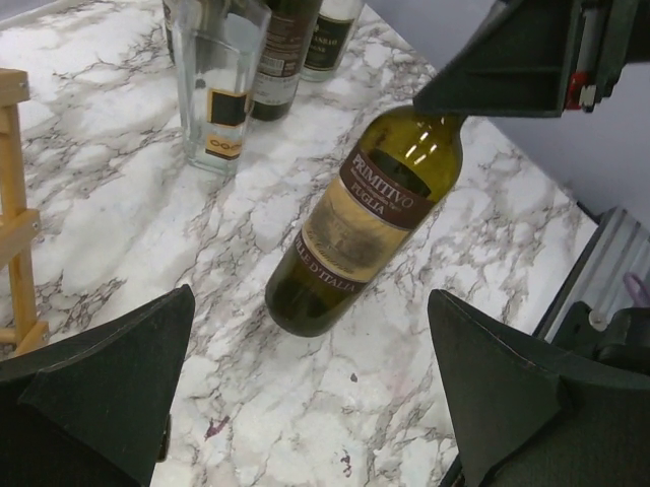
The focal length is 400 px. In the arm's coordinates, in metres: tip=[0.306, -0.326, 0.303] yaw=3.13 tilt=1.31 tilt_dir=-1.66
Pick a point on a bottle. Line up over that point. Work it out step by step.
Bottle: pixel (355, 224)
Where the gripper would land: (240, 379)
Offset right in the picture: about 0.053 m
Offset up in the picture: about 0.085 m
Picture right, in the arm's axes = (cos(yaw), sin(yaw)) = (cos(3.13), sin(3.13)) = (-1.000, 0.012)
Picture up, in the arm's axes = (-sin(yaw), cos(yaw)) = (-0.012, -1.000)
Move = offset right * picture right + offset up * picture up = 0.053 * (-1.000, 0.012) + 0.085 * (-0.012, -1.000) = (-0.054, -0.084) m
Target = tip + move = (0.306, -0.326) + (-0.054, -0.084) = (0.252, -0.410) m
Distance to move = sqrt((-0.054)^2 + (-0.084)^2) = 0.100 m
Already lined up (within 0.02 m)? 0.100 >= 0.02, so no
